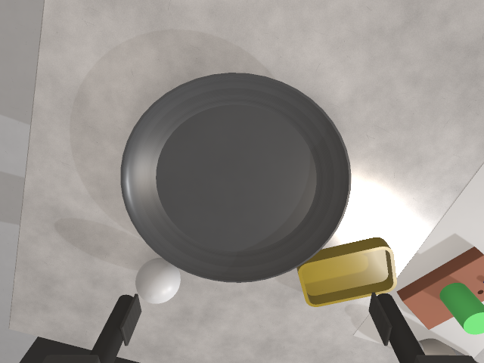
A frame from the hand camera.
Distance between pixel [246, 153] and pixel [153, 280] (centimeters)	19 cm
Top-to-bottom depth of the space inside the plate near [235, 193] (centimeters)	2 cm
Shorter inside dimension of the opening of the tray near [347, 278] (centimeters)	7 cm
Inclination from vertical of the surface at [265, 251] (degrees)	64 degrees
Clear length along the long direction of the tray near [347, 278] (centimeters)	11 cm
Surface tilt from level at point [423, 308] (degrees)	0 degrees
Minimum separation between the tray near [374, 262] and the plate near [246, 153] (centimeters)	1 cm
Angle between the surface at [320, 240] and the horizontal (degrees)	43 degrees
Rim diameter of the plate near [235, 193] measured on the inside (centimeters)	25 cm
